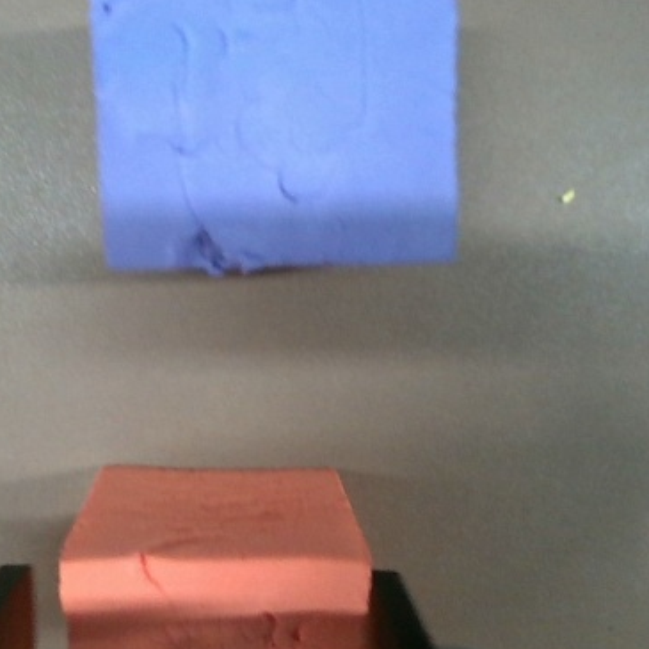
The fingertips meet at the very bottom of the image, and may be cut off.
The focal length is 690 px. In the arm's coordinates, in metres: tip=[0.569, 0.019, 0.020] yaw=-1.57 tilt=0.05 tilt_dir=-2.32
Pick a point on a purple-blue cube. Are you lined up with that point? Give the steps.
Purple-blue cube: pixel (278, 59)
Spot straight below the gripper: (198, 620)
Offset right in the picture ~ 0.017 m
Offset up in the picture ~ 0.117 m
Picture right, in the arm's axes = (cos(yaw), sin(yaw)) = (cos(-1.57), sin(-1.57)) = (0.001, -1.000)
Picture up, in the arm's axes = (-sin(yaw), cos(yaw)) = (1.000, 0.001)
Move = offset right * picture right + offset up * picture up = 0.017 * (0.001, -1.000) + 0.117 * (1.000, 0.001) = (0.117, -0.017) m
New position = tip + move = (0.569, 0.019) + (0.117, -0.017) = (0.686, 0.002) m
Length of the move = sqrt(0.117**2 + (-0.017)**2) = 0.118 m
Lined up (within 0.02 m)? 0.118 >= 0.02, so no
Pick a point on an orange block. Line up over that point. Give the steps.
Orange block: pixel (214, 591)
Spot straight below the gripper: (198, 620)
Offset right in the picture ~ 0.004 m
Offset up in the picture ~ 0.022 m
Picture right, in the arm's axes = (cos(yaw), sin(yaw)) = (cos(-1.57), sin(-1.57)) = (0.001, -1.000)
Picture up, in the arm's axes = (-sin(yaw), cos(yaw)) = (1.000, 0.001)
Move = offset right * picture right + offset up * picture up = 0.004 * (0.001, -1.000) + 0.022 * (1.000, 0.001) = (0.022, -0.004) m
New position = tip + move = (0.569, 0.019) + (0.022, -0.004) = (0.591, 0.015) m
Length of the move = sqrt(0.022**2 + (-0.004)**2) = 0.022 m
Lined up already (within 0.02 m)? 0.022 >= 0.02, so no
